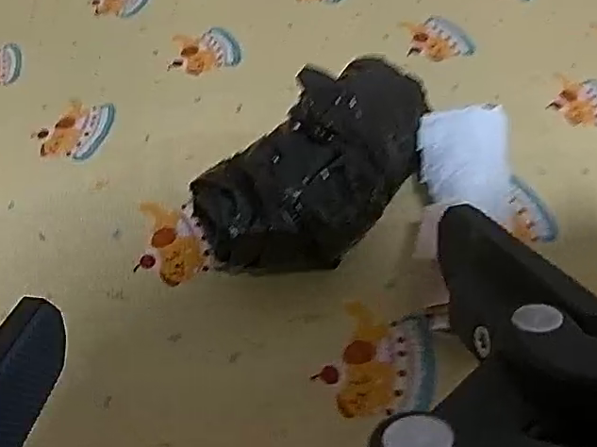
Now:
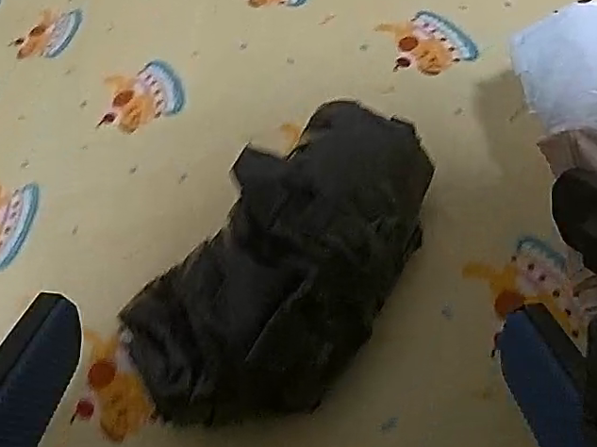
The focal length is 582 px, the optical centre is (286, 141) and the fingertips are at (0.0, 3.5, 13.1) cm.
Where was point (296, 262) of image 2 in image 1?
[338, 144]
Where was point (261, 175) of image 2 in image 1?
[318, 84]
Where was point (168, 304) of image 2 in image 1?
[234, 172]
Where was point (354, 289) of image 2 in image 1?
[374, 177]
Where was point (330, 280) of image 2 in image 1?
[359, 164]
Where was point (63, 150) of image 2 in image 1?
[137, 82]
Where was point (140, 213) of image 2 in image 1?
[203, 130]
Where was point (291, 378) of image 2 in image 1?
[326, 229]
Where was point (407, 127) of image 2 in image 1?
[416, 84]
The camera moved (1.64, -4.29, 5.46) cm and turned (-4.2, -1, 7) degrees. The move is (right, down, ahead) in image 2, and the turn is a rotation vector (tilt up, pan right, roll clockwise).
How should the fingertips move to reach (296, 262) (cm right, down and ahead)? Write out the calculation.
In image 1: (338, 144)
Lens distortion: small
With the camera's turn undone = (338, 144) rotated by (4.2, 1, -7) degrees = (346, 94)
Parallax in y = 94 − 262 = -168 px
Pixels from centre = 94 − 141 = -47 px
Depth = (focal length × move down − pixels from centre × move ahead) / parallax = (582 × (-4.29) − (-47) × 5.46) / (-168) = (-2496.78 − (-256.62)) / (-168) = -2240.16 / (-168) = 13.3 cm
Right of the camera = (x − centre x) × depth / focal length = (296 − 286) × 13.3 / 582 = 0.2 cm
Down from the camera = (y − centre y) × depth / focal length = (262 − 141) × 13.3 / 582 = 2.8 cm
From the fingertips = (right, down, depth) − fingertips = (0.2, 2.8, 13.3) − (0.0, 3.5, 13.1) = (0.2, -0.7, 0.2) cm
Would closing now pinch that exact spot? yes
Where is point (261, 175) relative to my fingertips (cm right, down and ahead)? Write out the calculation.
In image 1: (318, 84)
Lens distortion: small
With the camera's turn undone = (318, 84) rotated by (4.2, 1, -7) degrees = (319, 36)
Parallax in y = 36 − 175 = -139 px
Pixels from centre = 36 − 141 = -105 px
Depth = (focal length × move down − pixels from centre × move ahead) / parallax = (582 × (-4.29) − (-105) × 5.46) / (-139) = (-2496.78 − (-573.3)) / (-139) = -1923.48 / (-139) = 13.8 cm
Right of the camera = (x − centre x) × depth / focal length = (261 − 286) × 13.8 / 582 = -0.6 cm
Down from the camera = (y − centre y) × depth / focal length = (175 − 141) × 13.8 / 582 = 0.8 cm
From the fingertips = (right, down, depth) − fingertips = (-0.6, 0.8, 13.8) − (0.0, 3.5, 13.1) = (-0.6, -2.7, 0.7) cm
Would closing now pinch that exact spot? no
